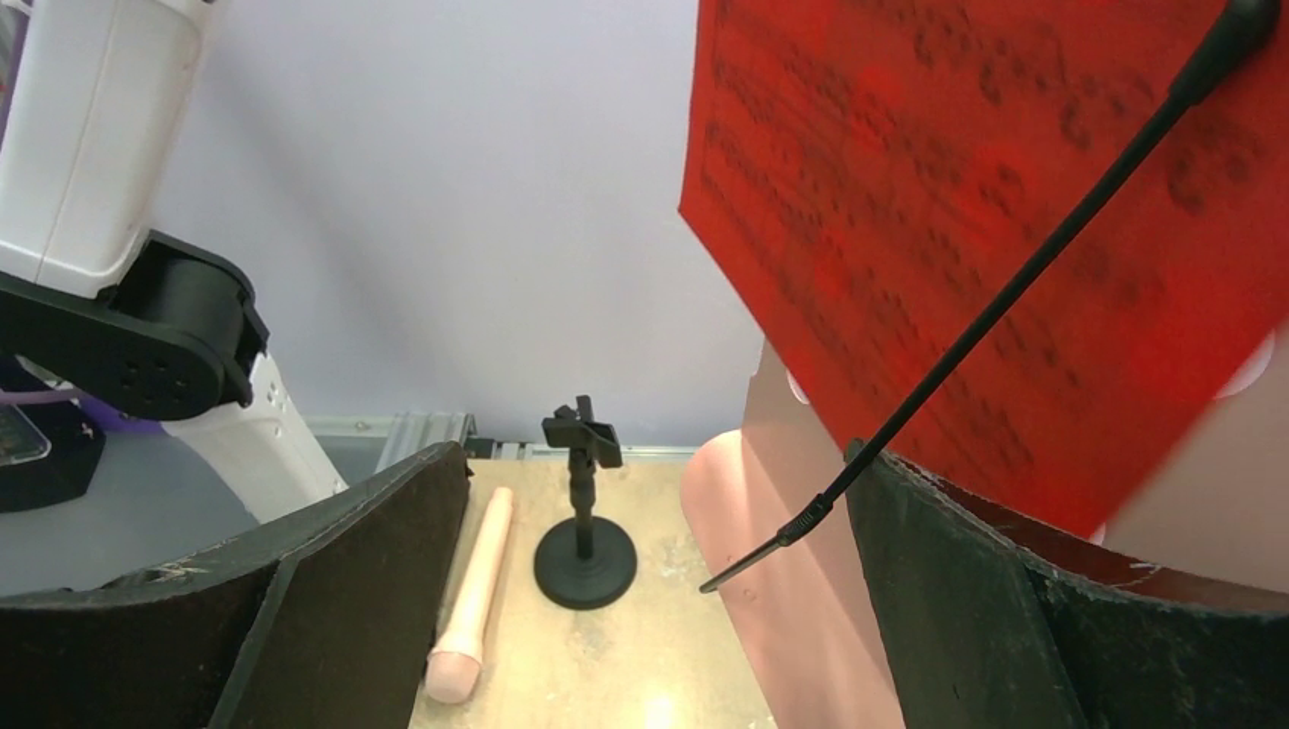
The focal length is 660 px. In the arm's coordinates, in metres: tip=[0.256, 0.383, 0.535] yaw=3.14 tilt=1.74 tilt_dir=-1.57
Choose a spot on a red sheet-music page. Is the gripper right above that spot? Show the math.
Red sheet-music page: pixel (911, 125)
Where the gripper would land: below the image
Offset right in the image ≈ 0.058 m
Offset up in the image ≈ 0.053 m
Image right, in the arm's axes = (cos(yaw), sin(yaw)) = (cos(3.14), sin(3.14)) = (-1.000, 0.002)
Image up, in the arm's axes = (-sin(yaw), cos(yaw)) = (-0.002, -1.000)
Move = offset right × image right + offset up × image up = 0.058 × (-1.000, 0.002) + 0.053 × (-0.002, -1.000) = (-0.058, -0.053) m
New position = tip + move = (0.256, 0.383) + (-0.058, -0.053) = (0.198, 0.330) m
Distance to move = √((-0.058)² + (-0.053)²) = 0.079 m
Lined up (within 0.02 m)? 0.079 ≥ 0.02, so no
